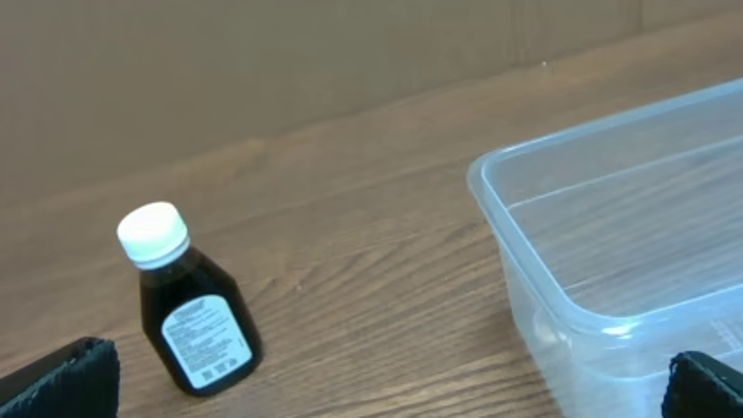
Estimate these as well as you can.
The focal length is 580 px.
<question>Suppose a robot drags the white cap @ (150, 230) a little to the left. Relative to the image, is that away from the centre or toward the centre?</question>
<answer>away from the centre</answer>
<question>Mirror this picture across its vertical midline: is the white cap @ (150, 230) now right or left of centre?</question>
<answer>right</answer>
